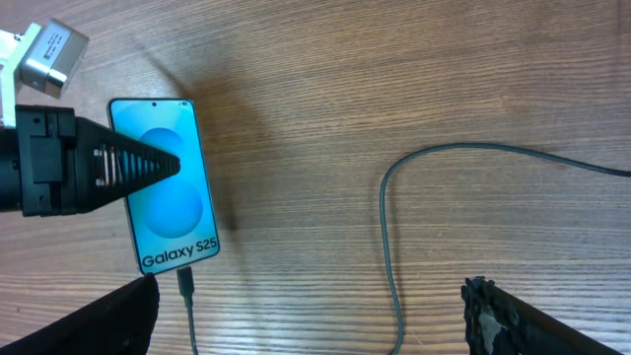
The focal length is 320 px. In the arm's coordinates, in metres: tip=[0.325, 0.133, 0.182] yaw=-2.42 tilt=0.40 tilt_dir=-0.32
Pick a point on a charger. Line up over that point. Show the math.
Charger: pixel (384, 213)
Going straight down, the gripper lands at: (359, 199)
Gap right in the picture ~ 0.021 m
Gap up in the picture ~ -0.011 m
Picture right, in the arm's axes = (cos(yaw), sin(yaw)) = (cos(-2.42), sin(-2.42)) = (-0.751, -0.661)
Picture up, in the arm's axes = (-sin(yaw), cos(yaw)) = (0.661, -0.751)
Move = gap right * picture right + gap up * picture up = 0.021 * (-0.751, -0.661) + (-0.011) * (0.661, -0.751) = (-0.023, -0.006) m
Target = tip + move = (0.325, 0.133) + (-0.023, -0.006) = (0.302, 0.127) m
Length of the move = sqrt((-0.023)**2 + (-0.006)**2) = 0.024 m
Lined up already (within 0.02 m)? 0.024 >= 0.02, so no
